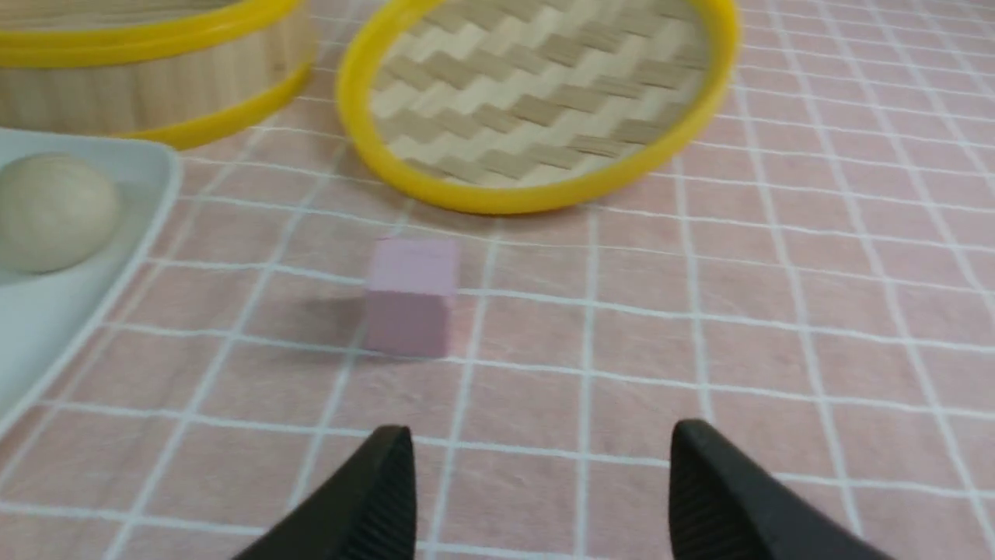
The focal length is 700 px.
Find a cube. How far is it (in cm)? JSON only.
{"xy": [416, 263], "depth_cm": 27.4}
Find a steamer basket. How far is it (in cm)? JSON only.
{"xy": [519, 102], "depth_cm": 41.6}
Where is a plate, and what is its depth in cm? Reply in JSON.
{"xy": [57, 304], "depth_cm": 28.5}
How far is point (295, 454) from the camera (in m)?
0.247
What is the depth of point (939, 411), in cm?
28.2
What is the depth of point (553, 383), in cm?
27.9
